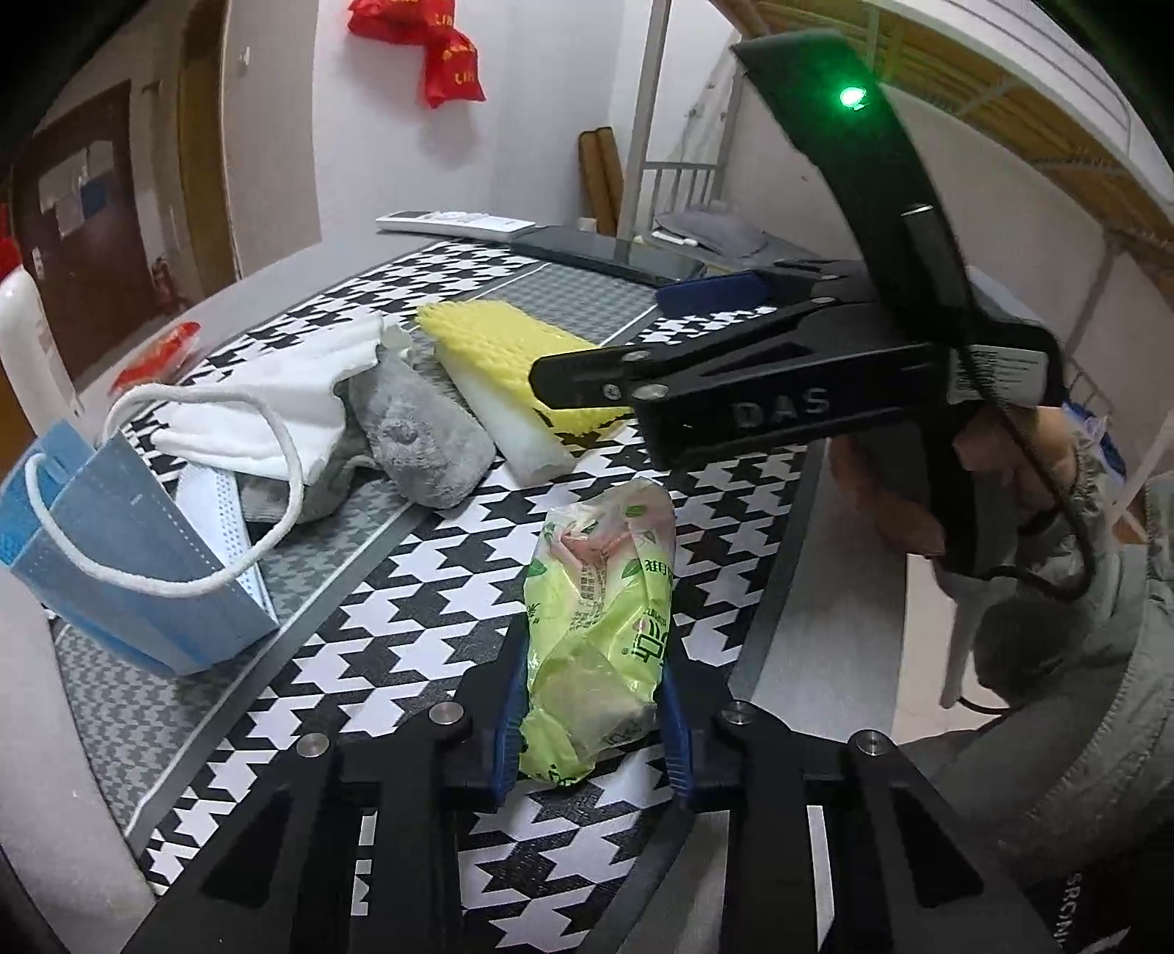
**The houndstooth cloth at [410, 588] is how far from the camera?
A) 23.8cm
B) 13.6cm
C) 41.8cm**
B

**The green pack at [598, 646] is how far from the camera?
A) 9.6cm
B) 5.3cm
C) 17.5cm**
A

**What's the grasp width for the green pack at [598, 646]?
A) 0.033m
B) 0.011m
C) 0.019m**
A

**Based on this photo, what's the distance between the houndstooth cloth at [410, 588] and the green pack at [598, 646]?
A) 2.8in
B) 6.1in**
A

